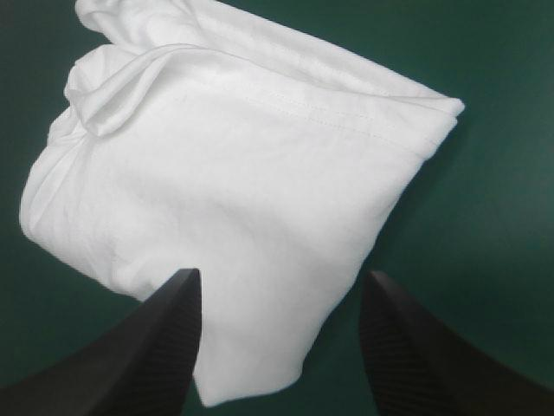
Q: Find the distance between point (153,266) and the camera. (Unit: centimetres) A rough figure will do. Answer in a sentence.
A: From where the picture was taken, point (153,266) is about 23 cm away.
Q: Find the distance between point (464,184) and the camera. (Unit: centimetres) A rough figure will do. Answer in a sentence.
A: From where the picture was taken, point (464,184) is about 18 cm away.
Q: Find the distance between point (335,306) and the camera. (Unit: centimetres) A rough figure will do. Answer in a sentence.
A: From where the picture was taken, point (335,306) is about 20 cm away.
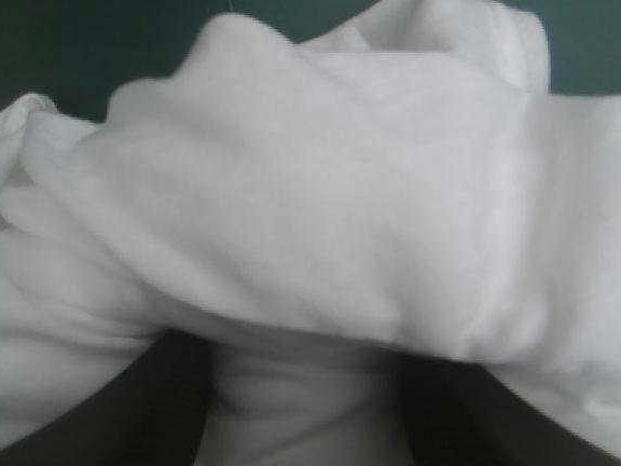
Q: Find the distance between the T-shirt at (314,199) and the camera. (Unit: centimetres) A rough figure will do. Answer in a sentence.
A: From where the picture was taken, the T-shirt at (314,199) is about 9 cm away.
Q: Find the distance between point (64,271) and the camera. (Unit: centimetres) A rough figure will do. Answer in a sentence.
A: From where the picture was taken, point (64,271) is about 10 cm away.
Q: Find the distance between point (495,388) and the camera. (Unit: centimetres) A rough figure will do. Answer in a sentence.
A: From where the picture was taken, point (495,388) is about 9 cm away.
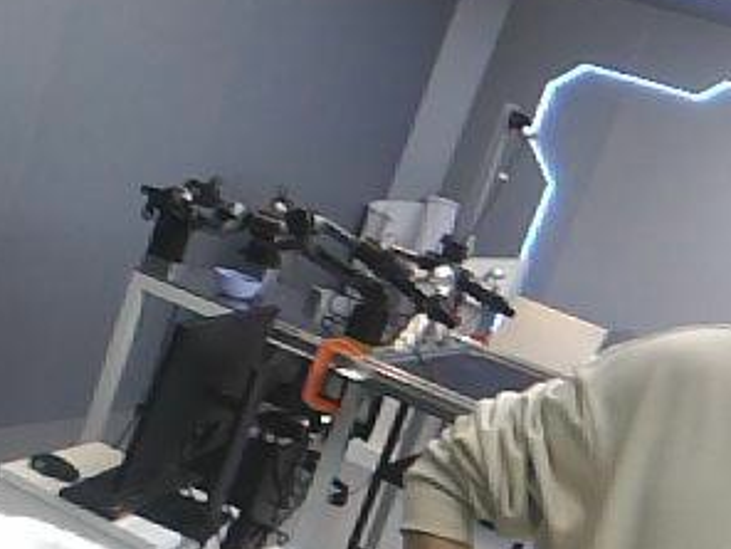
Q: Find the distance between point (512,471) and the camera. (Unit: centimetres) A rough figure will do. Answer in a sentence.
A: From where the picture was taken, point (512,471) is about 101 cm away.
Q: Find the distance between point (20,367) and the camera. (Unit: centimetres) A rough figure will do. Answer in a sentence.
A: From where the picture was taken, point (20,367) is about 362 cm away.
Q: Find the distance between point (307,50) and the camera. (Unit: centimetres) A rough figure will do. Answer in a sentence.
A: From where the picture was taken, point (307,50) is about 439 cm away.
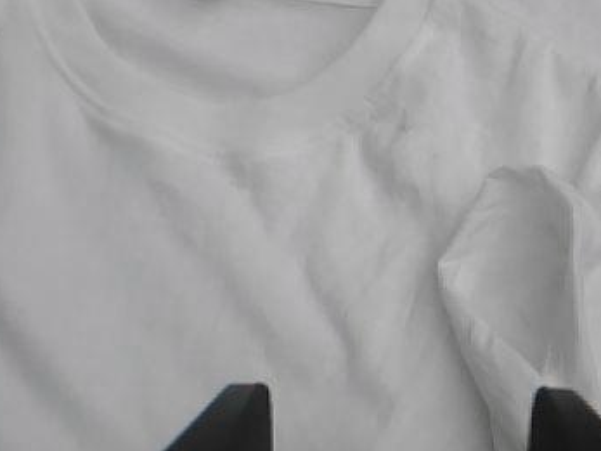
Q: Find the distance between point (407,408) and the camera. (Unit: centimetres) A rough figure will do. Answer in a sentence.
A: From where the picture was taken, point (407,408) is about 30 cm away.
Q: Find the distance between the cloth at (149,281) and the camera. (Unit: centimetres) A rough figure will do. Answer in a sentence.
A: From where the picture was taken, the cloth at (149,281) is about 33 cm away.
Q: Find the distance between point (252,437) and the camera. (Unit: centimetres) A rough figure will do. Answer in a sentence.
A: From where the picture was taken, point (252,437) is about 11 cm away.
